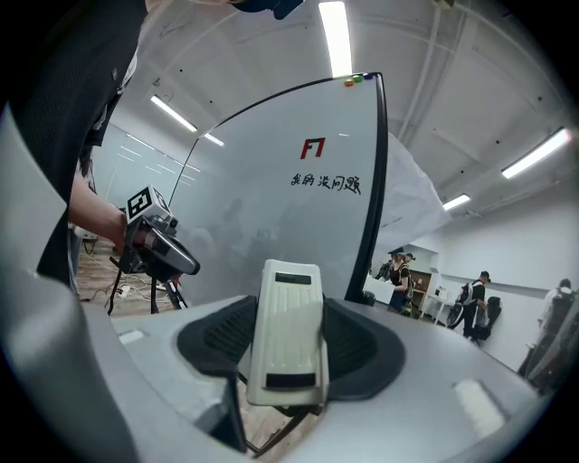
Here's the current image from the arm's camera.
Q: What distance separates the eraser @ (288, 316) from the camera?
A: about 89 mm
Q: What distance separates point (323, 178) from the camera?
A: about 246 mm
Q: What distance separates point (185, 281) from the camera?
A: about 443 mm
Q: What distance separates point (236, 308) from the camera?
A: about 73 mm
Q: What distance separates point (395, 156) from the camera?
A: about 204 mm
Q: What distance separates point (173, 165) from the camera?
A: about 2883 mm
